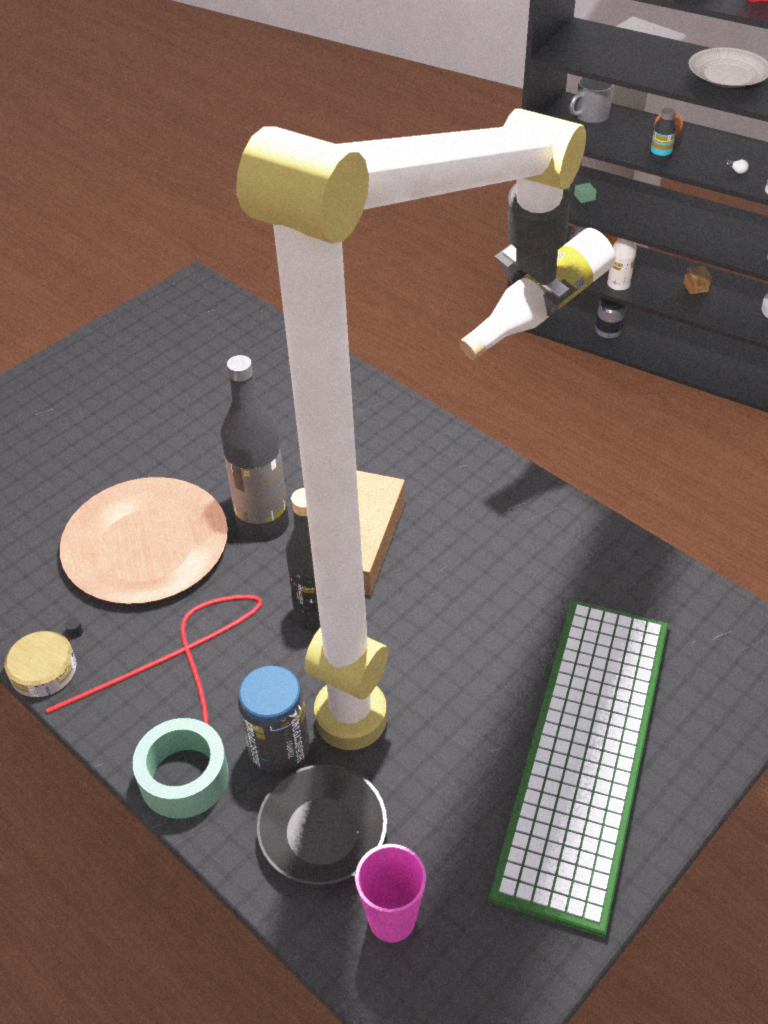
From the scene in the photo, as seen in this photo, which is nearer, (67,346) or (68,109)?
(67,346)

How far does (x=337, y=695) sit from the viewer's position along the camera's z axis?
1311mm

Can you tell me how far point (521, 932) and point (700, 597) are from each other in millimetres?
536

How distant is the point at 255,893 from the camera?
1.247m

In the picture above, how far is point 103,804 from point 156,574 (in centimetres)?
75.0

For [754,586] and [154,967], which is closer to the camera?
[154,967]

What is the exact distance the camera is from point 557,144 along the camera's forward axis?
1.158 m

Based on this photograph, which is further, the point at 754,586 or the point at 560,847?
the point at 754,586

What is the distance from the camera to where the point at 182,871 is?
79.17 inches

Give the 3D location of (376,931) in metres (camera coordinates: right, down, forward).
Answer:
(-0.008, 0.449, 1.193)

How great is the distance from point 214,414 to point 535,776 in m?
0.796

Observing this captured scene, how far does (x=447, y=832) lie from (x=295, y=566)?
1.213ft

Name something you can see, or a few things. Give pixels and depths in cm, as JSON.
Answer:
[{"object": "plate", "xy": [320, 824], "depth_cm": 129.7}, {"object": "keyboard", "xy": [581, 771], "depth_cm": 132.6}]

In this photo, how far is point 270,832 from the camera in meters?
1.279

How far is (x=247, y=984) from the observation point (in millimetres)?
1875

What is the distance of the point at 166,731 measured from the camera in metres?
1.334

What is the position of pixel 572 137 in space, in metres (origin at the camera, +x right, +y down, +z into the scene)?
(0.196, -0.390, 1.160)

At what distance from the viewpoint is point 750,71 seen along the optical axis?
241.8cm
